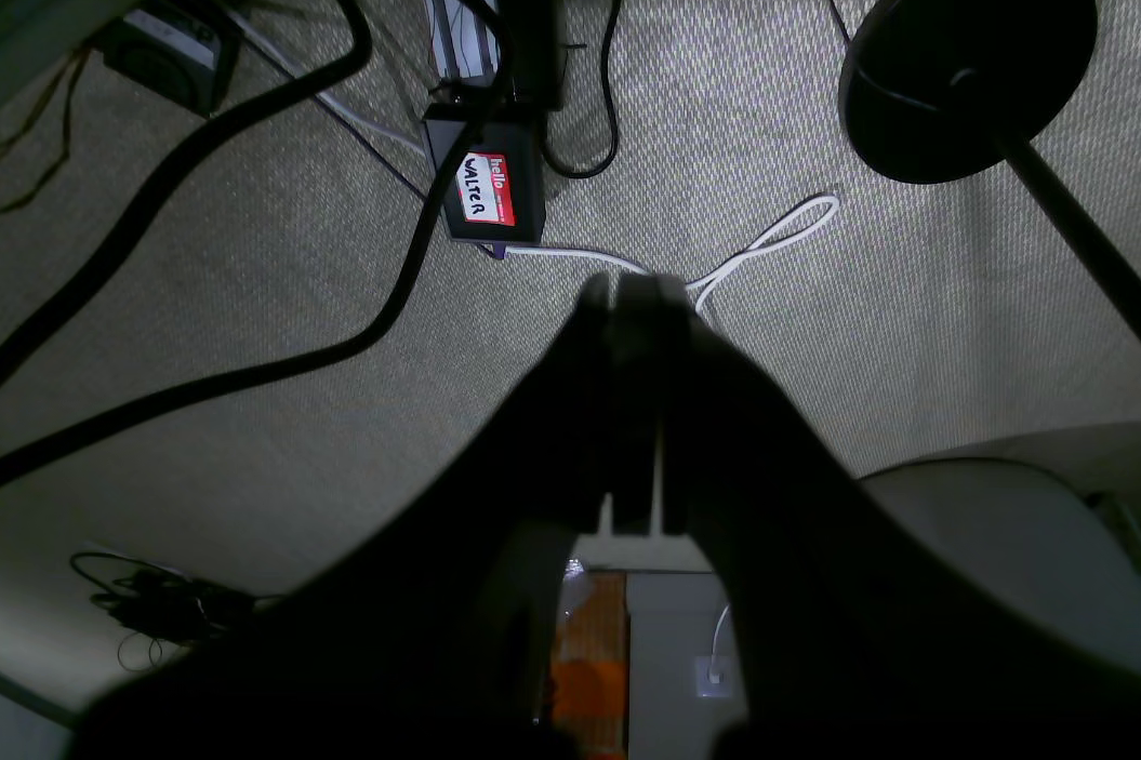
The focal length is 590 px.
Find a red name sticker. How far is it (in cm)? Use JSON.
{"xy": [488, 187], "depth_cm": 54.6}
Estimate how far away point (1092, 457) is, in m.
1.072
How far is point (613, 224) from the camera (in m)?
0.697
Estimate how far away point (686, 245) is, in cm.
72.2
